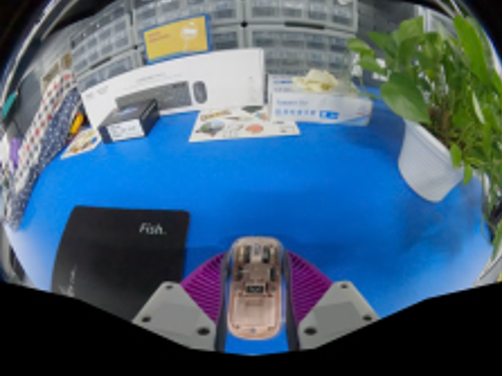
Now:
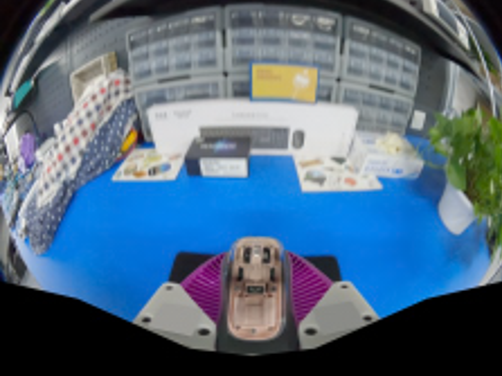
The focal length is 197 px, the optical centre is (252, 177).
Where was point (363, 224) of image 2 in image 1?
[248, 174]
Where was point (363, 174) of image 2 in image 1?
[276, 120]
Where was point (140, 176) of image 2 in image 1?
[76, 151]
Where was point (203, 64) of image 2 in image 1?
[119, 44]
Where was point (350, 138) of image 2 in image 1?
[261, 82]
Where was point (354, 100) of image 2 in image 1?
[269, 42]
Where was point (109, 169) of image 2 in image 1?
[61, 151]
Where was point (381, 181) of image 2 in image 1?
[301, 126]
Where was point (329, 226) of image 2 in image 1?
[200, 176]
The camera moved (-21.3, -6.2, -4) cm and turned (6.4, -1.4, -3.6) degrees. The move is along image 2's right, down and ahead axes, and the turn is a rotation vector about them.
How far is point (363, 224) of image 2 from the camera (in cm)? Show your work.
Same point in image 1: (248, 174)
Lens distortion: too large to triangulate
Depth by eye ~ 32.9 cm
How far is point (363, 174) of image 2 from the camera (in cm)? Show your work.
Same point in image 1: (276, 120)
Lens distortion: too large to triangulate
Depth by eye ~ 44.2 cm
